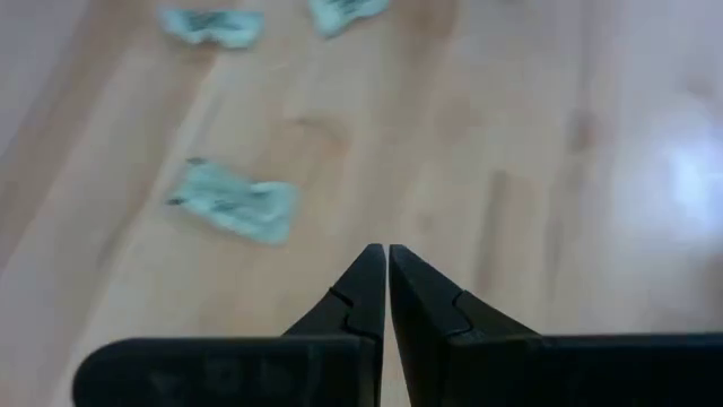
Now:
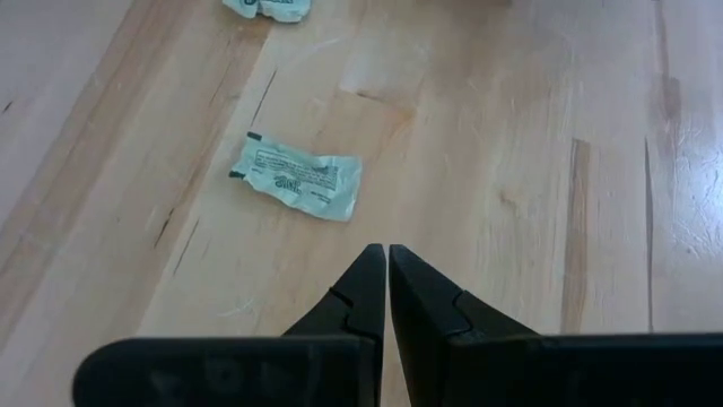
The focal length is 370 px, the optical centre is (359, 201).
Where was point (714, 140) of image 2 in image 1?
[616, 172]
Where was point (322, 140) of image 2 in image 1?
[261, 167]
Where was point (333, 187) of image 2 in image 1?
[268, 211]
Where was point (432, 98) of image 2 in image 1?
[366, 128]
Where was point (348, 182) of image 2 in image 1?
[282, 207]
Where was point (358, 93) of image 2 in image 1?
[297, 121]
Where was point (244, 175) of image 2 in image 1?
[186, 199]
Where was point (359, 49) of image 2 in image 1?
[301, 77]
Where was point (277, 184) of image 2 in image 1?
[217, 208]
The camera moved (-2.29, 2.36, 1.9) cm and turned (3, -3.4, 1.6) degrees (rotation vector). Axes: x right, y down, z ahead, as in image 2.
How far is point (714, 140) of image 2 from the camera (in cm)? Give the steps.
Match in image 1: (616, 172)
Lens distortion: small
With the camera's turn undone = (616, 172) rotated by (-3, 3.4, -1.6) degrees = (648, 183)
Disparity in x = 648 - 714 = -66 px
Pixels from centre = 648 - 359 = 289 px
Depth = (focal length * move right - pixels from centre * move ahead) / disparity = (370 * (-2.29) - 289 * 1.9) / (-66) = (-847.3 - 549.1) / (-66) = -1396.4 / (-66) = 21.2 cm
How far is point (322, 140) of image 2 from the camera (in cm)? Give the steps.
Match in image 1: (261, 167)
Lens distortion: small
With the camera's turn undone = (261, 167) rotated by (-3, 3.4, -1.6) degrees = (284, 189)
Disparity in y = 189 - 140 = 49 px
Pixels from centre = 189 - 201 = -12 px
Depth = (focal length * move down - pixels from centre * move ahead) / disparity = (370 * 2.36 - (-12) * 1.9) / 49 = (873.2 - (-22.8)) / 49 = 896 / 49 = 18.3 cm
